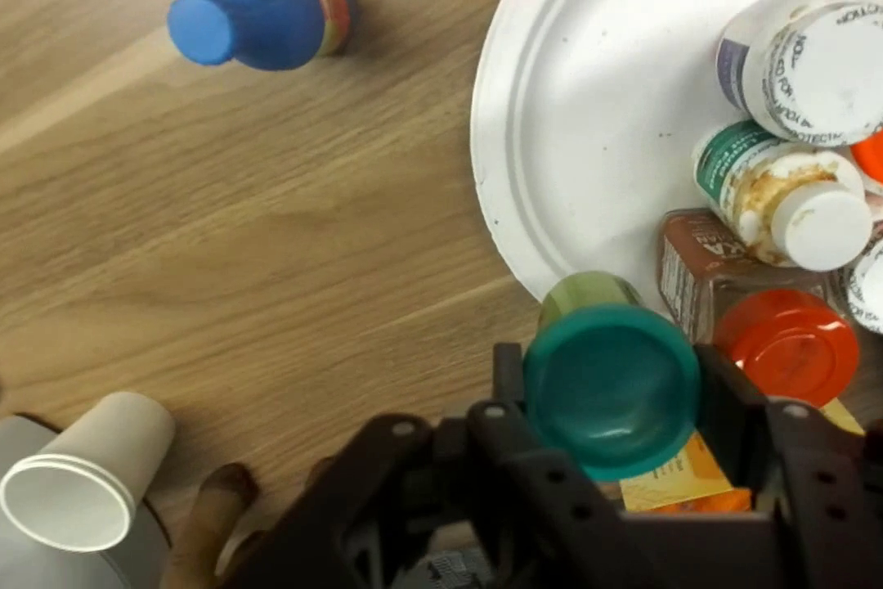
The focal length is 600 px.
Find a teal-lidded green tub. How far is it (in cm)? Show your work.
Pixel: (616, 425)
Edges: (541, 326), (682, 446)
Apparent size = √((682 − 541)² + (446 − 326)²) = 185 px
True size ≈ 4.9 cm
Depth = focal length × true size / apparent size = 600 × 4.9 / 185 = 15.9 cm
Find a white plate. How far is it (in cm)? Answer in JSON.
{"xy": [595, 98], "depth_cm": 26.1}
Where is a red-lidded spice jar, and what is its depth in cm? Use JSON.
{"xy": [771, 327], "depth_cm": 19.1}
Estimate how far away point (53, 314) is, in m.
0.32
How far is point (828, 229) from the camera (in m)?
0.19
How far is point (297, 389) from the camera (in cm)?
34.0
